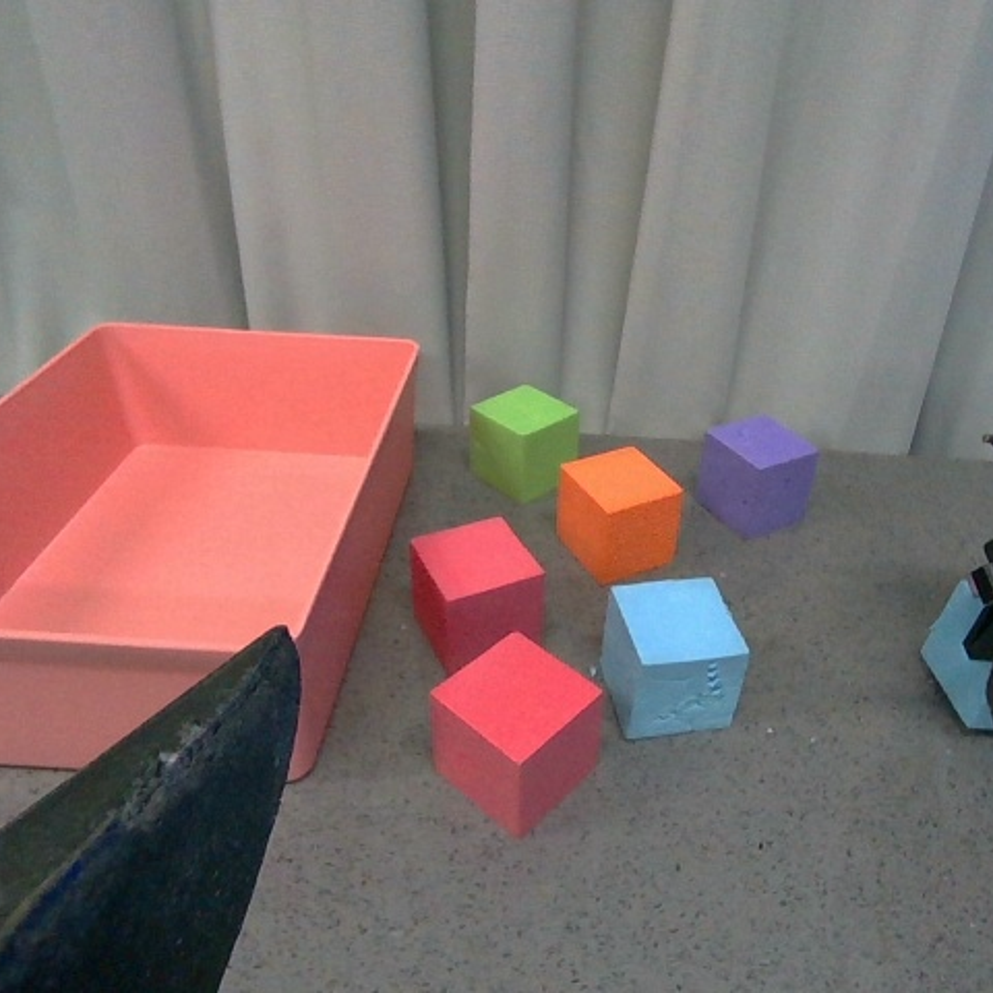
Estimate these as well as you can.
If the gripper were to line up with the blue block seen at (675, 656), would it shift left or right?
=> right
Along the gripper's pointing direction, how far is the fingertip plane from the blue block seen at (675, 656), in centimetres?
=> 24.5
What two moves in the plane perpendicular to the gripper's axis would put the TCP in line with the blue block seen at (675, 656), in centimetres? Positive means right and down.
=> 4.9, 20.2
